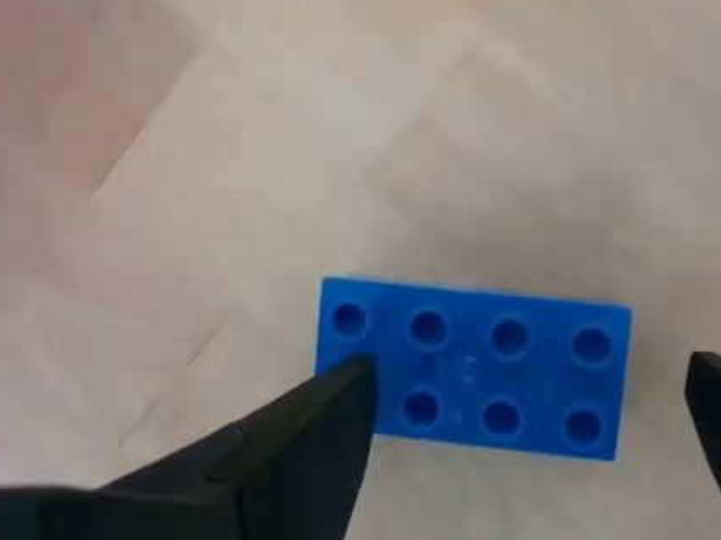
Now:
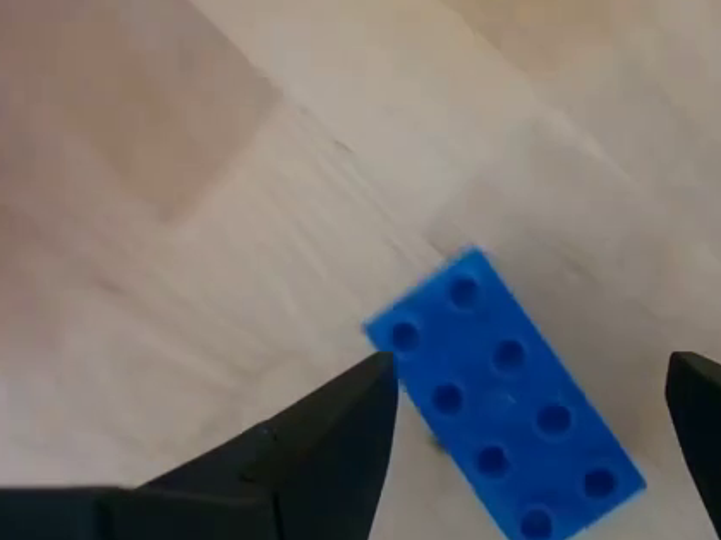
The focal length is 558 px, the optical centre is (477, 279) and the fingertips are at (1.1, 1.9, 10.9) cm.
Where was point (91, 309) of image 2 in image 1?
[22, 289]
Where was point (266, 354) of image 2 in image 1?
[210, 319]
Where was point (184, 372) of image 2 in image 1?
[126, 347]
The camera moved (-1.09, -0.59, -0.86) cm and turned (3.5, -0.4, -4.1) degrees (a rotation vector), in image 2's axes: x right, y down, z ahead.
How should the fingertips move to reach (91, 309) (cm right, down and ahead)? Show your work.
Same point in image 1: (22, 289)
Lens distortion: small
Corrected for the turn = (22, 289) rotated by (-3.5, 0.4, 4.1) degrees = (27, 291)
Disparity in x = 27 − 91 = -64 px
Pixels from centre = 27 − 477 = -450 px
Depth = (focal length × move right − pixels from centre × move ahead) ÷ disparity = (558 × (-1.09) − (-450) × (-0.86)) ÷ (-64) = (-608.22 − 387) ÷ (-64) = -995.22 ÷ (-64) = 15.6 cm
Right of the camera ≈ -11.0 cm
Down from the camera ≈ 0.9 cm
From the fingertips = (right, down, depth) − fingertips = (-11.0, 0.9, 15.6) − (1.1, 1.9, 10.9) = (-12.1, -1.0, 4.7) cm
Between the fingers? no
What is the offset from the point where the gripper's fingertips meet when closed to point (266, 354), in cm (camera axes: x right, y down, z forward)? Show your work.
Same point in image 1: (210, 319)
Lens distortion: small
Corrected for the turn = (210, 319) rotated by (-3.5, 0.4, 4.1) degrees = (210, 334)
Disparity in x = 210 − 266 = -56 px
Pixels from centre = 210 − 477 = -267 px
Depth = (focal length × move right − pixels from centre × move ahead) ÷ disparity = (558 × (-1.09) − (-267) × (-0.86)) ÷ (-56) = (-608.22 − 229.62) ÷ (-56) = -837.84 ÷ (-56) = 15.0 cm
Right of the camera = (x − centre x) × depth ÷ focal length = (266 − 477) × 15.0 ÷ 558 = -5.7 cm
Down from the camera = (y − centre y) × depth ÷ focal length = (354 − 279) × 15.0 ÷ 558 = 2.0 cm
From the fingertips = (right, down, depth) − fingertips = (-5.7, 2.0, 15.0) − (1.1, 1.9, 10.9) = (-6.8, 0.1, 4.1) cm
Between the fingers? no
